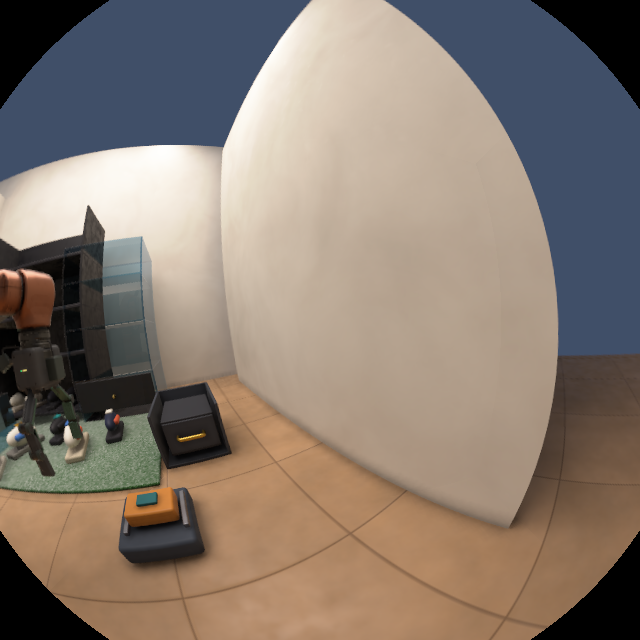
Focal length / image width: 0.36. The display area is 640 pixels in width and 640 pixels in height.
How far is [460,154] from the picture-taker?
8.68 inches

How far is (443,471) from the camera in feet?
0.999

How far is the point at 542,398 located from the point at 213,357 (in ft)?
5.944

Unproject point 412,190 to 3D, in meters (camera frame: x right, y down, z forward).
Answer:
(0.145, -0.203, 0.302)

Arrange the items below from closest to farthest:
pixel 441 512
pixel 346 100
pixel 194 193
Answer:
pixel 441 512 → pixel 346 100 → pixel 194 193

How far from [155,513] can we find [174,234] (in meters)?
1.791

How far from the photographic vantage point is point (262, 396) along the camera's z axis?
107.9 centimetres

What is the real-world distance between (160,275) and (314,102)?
153.4 cm

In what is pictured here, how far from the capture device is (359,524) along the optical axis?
12.06 inches

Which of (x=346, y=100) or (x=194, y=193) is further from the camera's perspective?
(x=194, y=193)

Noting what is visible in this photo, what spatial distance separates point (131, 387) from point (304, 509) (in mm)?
1021

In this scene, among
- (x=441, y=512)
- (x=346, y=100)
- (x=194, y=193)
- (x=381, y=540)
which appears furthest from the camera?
(x=194, y=193)

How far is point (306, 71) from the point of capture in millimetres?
439

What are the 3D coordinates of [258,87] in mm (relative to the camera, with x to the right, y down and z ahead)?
(-336, -1268, 767)

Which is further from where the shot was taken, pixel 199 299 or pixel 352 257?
pixel 199 299

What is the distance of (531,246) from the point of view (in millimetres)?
179

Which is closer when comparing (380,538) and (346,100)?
(380,538)

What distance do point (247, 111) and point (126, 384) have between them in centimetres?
162.8

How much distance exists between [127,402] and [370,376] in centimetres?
116.6

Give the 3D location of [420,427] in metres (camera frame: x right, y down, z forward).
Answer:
(0.176, 0.188, 0.348)

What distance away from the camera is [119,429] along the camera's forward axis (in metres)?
0.615

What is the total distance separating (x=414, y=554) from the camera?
0.682ft

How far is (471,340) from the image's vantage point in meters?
0.266
